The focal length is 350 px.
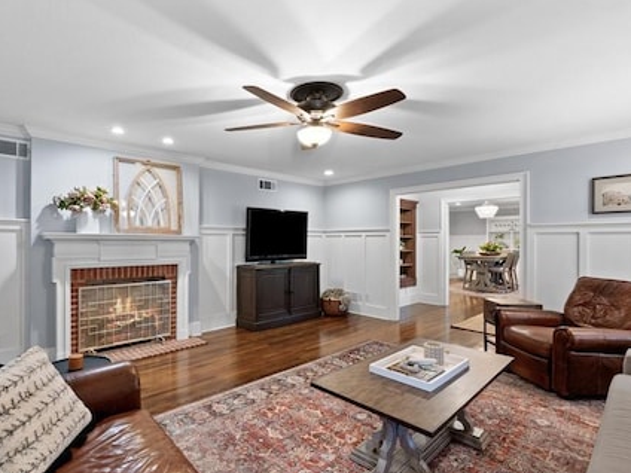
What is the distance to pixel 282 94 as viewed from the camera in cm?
260

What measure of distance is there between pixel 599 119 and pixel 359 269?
3515 mm

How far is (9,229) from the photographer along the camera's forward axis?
3066mm

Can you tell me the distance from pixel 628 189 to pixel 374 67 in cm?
330

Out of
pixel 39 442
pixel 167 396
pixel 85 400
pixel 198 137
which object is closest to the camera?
pixel 39 442

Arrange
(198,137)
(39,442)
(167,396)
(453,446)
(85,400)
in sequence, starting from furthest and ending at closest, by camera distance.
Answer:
(198,137) > (167,396) > (453,446) > (85,400) > (39,442)

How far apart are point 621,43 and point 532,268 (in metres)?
2.85

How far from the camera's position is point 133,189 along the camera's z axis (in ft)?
12.8

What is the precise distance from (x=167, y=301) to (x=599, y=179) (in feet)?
16.4

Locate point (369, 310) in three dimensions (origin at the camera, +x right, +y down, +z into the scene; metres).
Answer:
(0.83, 1.22, 5.96)

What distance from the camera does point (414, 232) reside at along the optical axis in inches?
291

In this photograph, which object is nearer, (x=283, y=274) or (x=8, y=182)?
(x=8, y=182)

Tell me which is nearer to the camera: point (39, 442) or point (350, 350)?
point (39, 442)

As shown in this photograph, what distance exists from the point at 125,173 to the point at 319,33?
9.79 feet

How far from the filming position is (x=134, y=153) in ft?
12.8

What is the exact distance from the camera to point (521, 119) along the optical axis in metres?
3.51

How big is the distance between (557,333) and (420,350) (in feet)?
3.88

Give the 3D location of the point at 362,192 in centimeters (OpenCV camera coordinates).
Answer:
(72, -73, 610)

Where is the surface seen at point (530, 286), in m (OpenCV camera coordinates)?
(2.48, 0.60, 4.55)

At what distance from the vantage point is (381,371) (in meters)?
2.13

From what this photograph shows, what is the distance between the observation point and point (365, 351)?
13.2 ft

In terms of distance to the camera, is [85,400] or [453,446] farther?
[453,446]

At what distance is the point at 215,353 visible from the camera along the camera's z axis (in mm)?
3763
